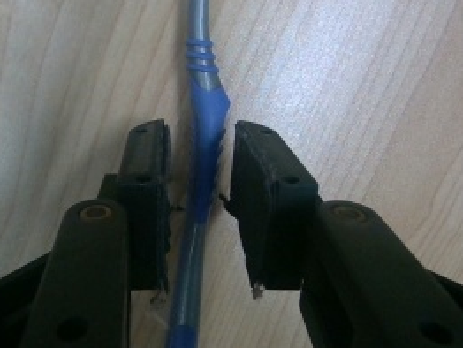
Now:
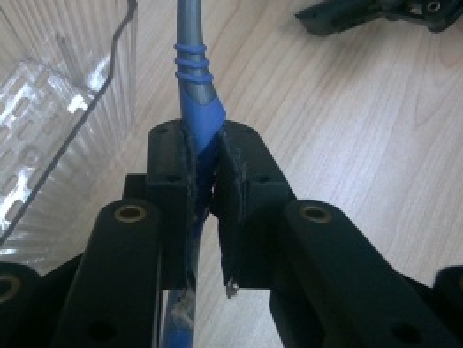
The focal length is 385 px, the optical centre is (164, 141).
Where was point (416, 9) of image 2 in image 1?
moved
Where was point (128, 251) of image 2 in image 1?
on the gripper
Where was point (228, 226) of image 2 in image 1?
on the gripper
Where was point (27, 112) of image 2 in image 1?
out of view
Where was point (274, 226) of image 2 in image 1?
on the gripper
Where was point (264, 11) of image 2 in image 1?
out of view
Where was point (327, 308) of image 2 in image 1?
on the gripper
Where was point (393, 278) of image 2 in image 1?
on the gripper
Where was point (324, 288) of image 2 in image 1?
on the gripper
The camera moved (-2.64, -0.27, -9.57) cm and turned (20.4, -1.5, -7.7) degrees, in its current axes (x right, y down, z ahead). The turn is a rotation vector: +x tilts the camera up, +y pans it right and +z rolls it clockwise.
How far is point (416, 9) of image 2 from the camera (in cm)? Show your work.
Match in image 1: it moved, so can't triangulate
Depth by eye ≈ 19.3 cm
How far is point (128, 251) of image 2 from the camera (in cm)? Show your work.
Match in image 1: it moves with the camera, so can't triangulate
Depth by eye ≈ 6.3 cm
